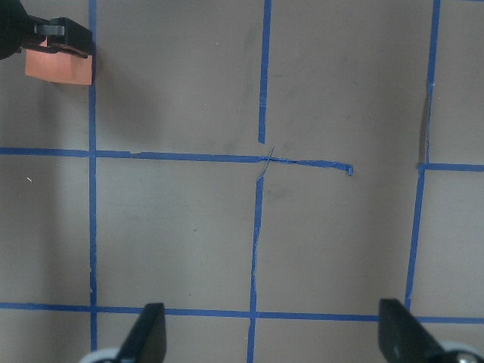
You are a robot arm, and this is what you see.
Input: can u tell if the orange block at [59, 67] is left or right of gripper
Output: left
Input: Robot, how far forward along the gripper's pointing direction is the orange block at [59, 67] from your fingertips (mm)?
Output: 293 millimetres
Input: Looking through the wrist camera, do I go up or down to face the orange block at [59, 67] head-on?
Output: up
